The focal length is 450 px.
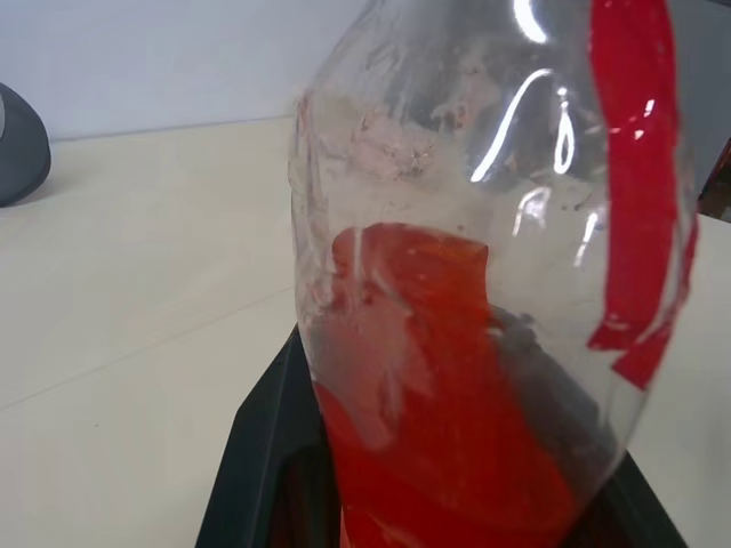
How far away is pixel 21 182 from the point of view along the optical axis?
0.371 metres

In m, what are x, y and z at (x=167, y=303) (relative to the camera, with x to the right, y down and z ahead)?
(-0.126, 0.017, 0.288)

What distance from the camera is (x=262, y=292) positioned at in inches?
12.11

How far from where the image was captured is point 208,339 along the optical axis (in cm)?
26.4

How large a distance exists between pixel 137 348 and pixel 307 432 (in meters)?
0.226

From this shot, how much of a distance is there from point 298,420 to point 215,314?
0.238 meters

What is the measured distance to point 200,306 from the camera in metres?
0.290

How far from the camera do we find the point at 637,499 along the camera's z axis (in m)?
0.061

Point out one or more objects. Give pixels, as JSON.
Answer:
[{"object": "bottle", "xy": [480, 287]}]

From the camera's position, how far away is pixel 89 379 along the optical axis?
229 mm

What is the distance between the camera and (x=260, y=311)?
291mm

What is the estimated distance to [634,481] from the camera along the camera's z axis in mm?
64

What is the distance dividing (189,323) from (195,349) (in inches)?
0.99

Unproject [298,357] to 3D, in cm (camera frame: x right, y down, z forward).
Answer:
(-1.0, 1.3, 7.0)
